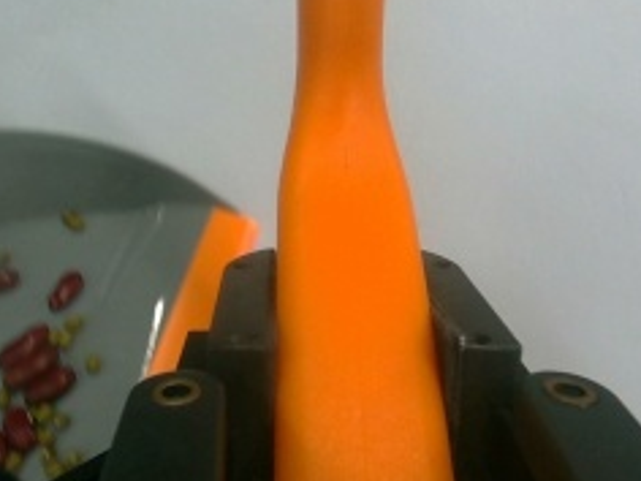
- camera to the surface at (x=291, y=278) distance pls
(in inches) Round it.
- The range from the camera to the surface at (x=291, y=278) is 4 inches.
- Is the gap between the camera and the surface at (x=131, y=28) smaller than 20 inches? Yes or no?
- yes
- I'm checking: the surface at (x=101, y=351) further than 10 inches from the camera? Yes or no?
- no
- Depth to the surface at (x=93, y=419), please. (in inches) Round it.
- From the lens, the surface at (x=93, y=419) is about 6 inches away.
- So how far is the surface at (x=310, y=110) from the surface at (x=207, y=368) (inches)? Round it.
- The Euclidean distance from the surface at (x=310, y=110) to the surface at (x=207, y=368) measures 2 inches.
